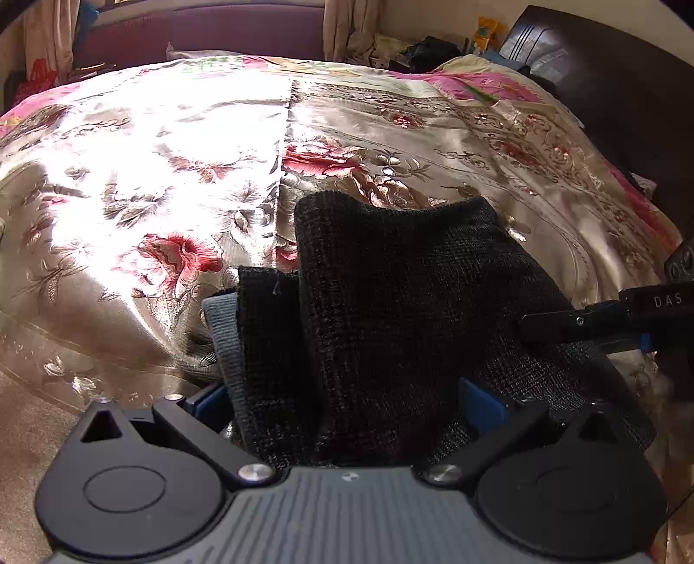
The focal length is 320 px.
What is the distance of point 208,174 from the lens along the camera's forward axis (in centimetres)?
26.9

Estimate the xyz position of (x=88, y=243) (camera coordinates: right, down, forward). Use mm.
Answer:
(-177, -40, 166)

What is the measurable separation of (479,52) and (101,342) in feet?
6.156

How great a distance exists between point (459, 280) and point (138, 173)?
0.302m

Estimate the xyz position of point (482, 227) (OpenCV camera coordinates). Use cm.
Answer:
(9.1, -5.0, 20.1)

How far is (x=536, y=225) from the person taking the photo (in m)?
0.331

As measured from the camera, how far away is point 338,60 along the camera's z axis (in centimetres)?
159.4

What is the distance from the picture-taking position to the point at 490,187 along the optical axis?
0.378 meters

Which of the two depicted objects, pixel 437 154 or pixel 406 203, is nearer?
pixel 406 203

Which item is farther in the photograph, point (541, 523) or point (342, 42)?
point (342, 42)

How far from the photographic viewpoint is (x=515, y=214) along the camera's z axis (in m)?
0.338

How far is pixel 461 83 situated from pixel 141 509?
1064 mm

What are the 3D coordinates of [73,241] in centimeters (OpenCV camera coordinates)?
(-19.0, -4.2, 16.2)

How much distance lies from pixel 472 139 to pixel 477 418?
576 millimetres

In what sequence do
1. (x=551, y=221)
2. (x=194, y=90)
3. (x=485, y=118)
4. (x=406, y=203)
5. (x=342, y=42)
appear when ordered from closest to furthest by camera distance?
1. (x=406, y=203)
2. (x=551, y=221)
3. (x=194, y=90)
4. (x=485, y=118)
5. (x=342, y=42)

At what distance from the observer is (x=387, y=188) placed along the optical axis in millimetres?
310

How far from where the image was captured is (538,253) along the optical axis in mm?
291

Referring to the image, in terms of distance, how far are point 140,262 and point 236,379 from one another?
115mm

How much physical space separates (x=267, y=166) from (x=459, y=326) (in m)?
0.240

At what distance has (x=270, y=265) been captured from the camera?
7.86 inches

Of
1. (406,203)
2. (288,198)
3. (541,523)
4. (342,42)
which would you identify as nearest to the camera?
(541,523)

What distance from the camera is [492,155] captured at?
526 millimetres

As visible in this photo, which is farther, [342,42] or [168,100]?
[342,42]
